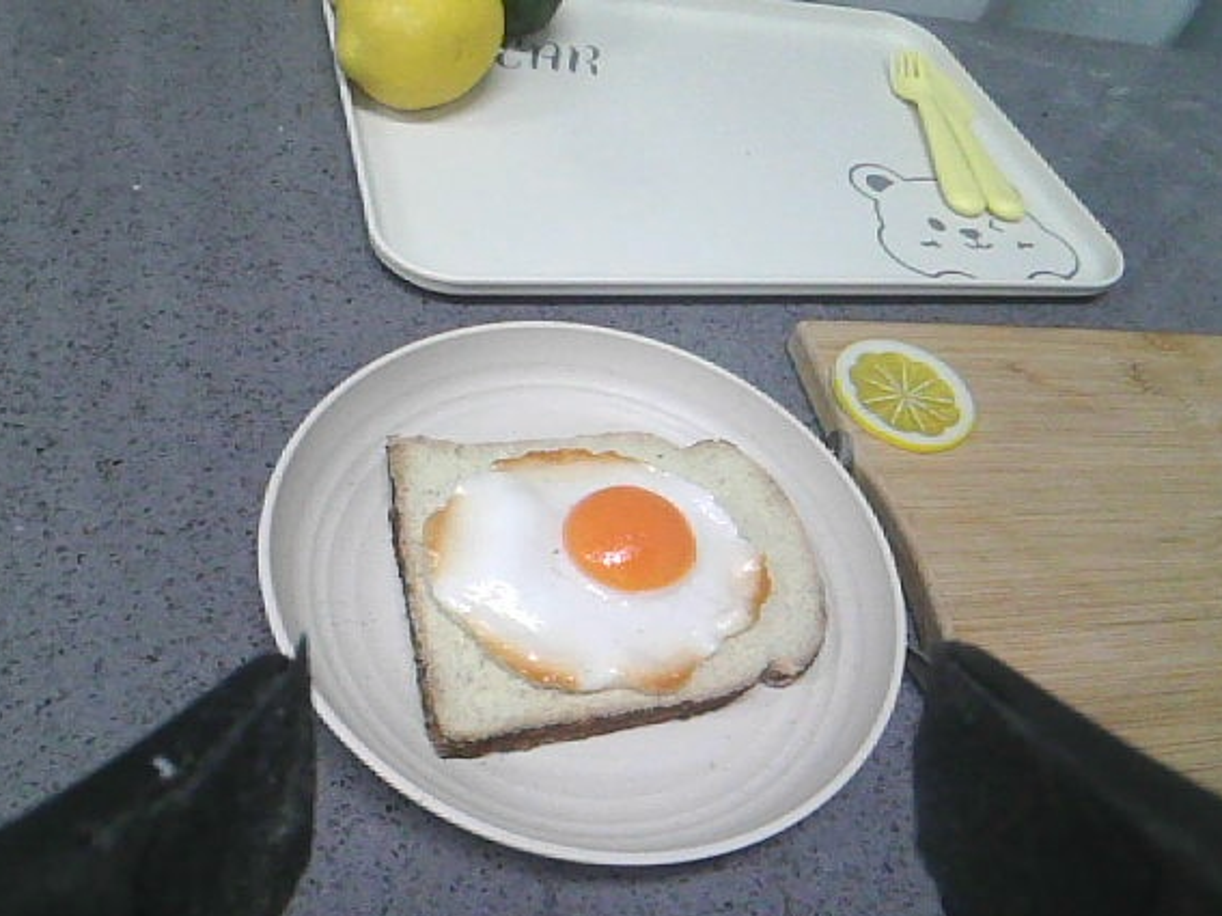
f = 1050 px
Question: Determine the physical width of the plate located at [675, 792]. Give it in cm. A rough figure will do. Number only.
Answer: 19

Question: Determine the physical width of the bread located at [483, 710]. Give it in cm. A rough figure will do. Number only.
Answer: 13

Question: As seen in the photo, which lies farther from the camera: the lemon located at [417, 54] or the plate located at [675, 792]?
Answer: lemon

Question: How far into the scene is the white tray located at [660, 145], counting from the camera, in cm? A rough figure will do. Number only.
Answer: 54

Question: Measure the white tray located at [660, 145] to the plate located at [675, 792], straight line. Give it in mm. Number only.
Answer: 354

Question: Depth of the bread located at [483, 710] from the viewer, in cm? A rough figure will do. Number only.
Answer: 29

